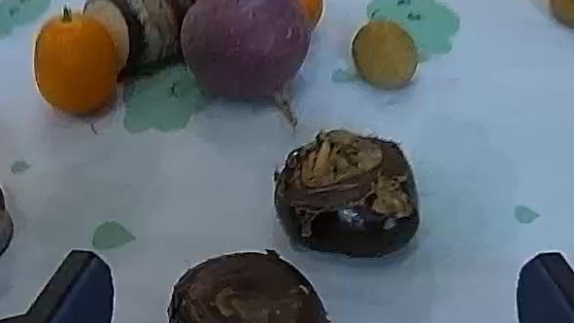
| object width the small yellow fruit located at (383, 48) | 2.7 centimetres |
